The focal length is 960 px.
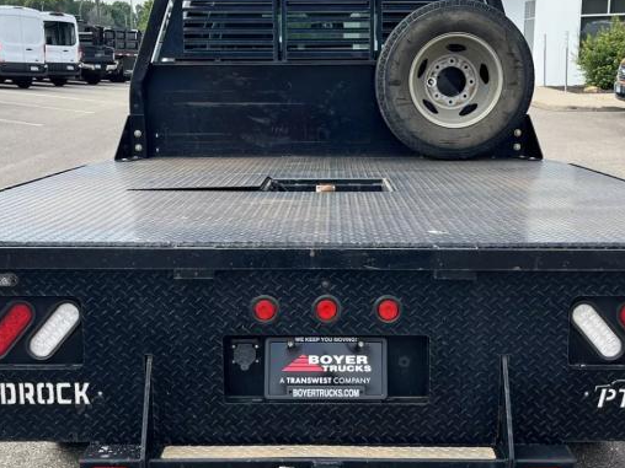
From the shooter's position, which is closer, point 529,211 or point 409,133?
point 529,211

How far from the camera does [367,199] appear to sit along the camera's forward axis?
341 cm

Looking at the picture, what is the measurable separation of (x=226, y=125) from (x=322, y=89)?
54 cm

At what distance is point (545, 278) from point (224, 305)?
88 centimetres

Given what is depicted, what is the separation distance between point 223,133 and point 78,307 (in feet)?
8.16

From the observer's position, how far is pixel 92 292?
8.66 ft

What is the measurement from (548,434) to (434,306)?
1.70ft

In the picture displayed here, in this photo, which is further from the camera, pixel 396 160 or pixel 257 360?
pixel 396 160

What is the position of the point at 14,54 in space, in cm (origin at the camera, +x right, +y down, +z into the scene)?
(-986, -593, 3220)

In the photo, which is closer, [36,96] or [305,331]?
[305,331]

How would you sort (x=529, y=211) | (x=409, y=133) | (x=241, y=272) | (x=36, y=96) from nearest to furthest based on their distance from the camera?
(x=241, y=272) → (x=529, y=211) → (x=409, y=133) → (x=36, y=96)

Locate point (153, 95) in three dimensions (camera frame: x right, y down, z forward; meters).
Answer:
(-0.82, -0.71, 4.98)

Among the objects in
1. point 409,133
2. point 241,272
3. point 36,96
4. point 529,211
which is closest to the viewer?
point 241,272

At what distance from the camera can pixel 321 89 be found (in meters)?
5.04

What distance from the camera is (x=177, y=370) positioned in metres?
2.70

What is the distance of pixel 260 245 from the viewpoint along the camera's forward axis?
2.56 metres

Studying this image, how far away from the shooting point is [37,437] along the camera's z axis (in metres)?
2.80

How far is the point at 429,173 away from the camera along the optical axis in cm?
421

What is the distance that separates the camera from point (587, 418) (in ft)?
8.92

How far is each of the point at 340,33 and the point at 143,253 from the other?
2.87 metres

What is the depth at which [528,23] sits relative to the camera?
107ft

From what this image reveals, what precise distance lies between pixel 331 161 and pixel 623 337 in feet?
7.89

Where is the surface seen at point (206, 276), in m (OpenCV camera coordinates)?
(-0.28, 0.12, 2.58)
